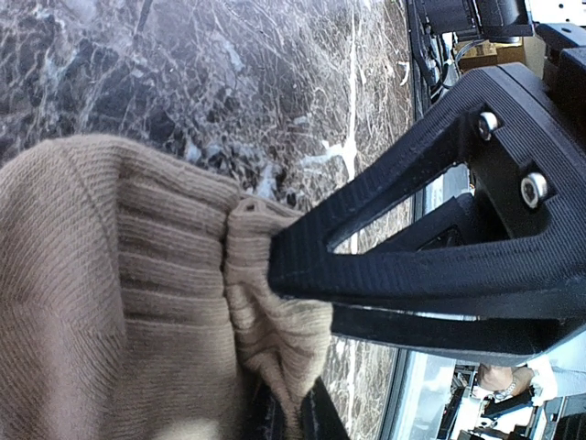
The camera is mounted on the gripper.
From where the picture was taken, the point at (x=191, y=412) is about 0.07 meters away.
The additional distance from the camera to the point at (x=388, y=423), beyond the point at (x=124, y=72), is 0.17 meters.
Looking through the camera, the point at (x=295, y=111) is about 0.12 meters away.
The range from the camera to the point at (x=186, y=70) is 0.08 meters.
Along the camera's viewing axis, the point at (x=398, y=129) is 0.22 meters out.
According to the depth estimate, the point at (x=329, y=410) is 0.07 meters from the camera.
